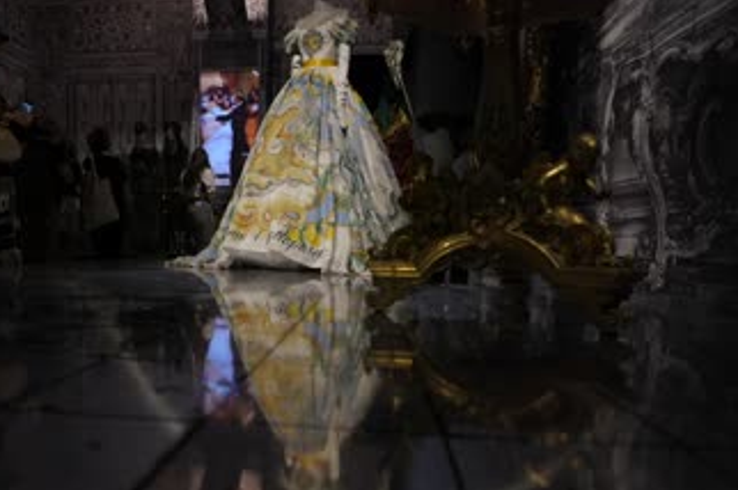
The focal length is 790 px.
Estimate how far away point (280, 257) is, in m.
4.398
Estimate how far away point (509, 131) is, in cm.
239.2
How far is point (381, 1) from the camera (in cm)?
255.8
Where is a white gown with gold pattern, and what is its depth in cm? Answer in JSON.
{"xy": [312, 170], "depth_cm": 441.6}
